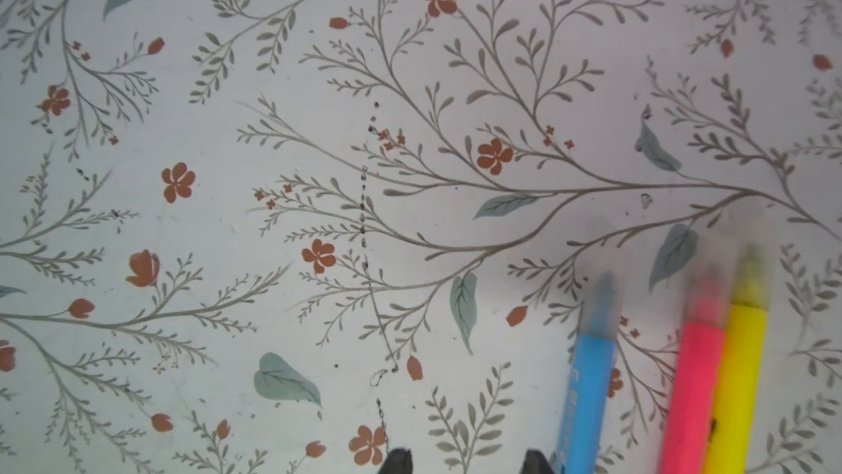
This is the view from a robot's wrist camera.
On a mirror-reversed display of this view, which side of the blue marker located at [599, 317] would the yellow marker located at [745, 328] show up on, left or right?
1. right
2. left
2
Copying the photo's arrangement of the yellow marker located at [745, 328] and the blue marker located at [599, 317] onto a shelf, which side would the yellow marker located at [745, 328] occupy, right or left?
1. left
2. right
2
